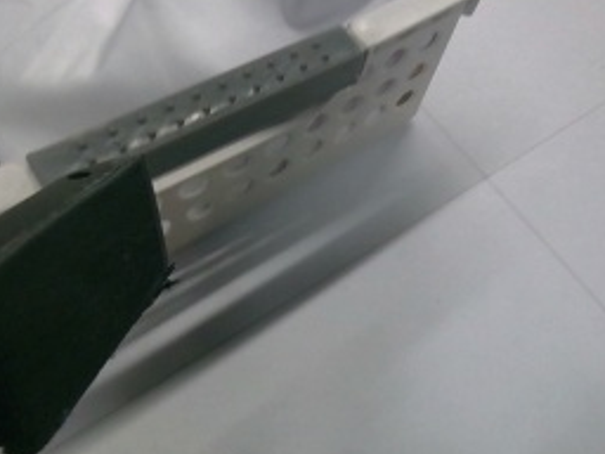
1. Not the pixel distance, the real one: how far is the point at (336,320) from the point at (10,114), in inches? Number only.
4.6
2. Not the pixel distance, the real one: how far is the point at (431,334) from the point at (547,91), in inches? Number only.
5.4
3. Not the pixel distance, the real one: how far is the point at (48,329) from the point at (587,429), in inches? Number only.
6.6
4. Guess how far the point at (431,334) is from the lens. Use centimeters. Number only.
17.8
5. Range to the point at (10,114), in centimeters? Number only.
16.1
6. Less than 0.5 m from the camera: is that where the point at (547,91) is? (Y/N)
Y
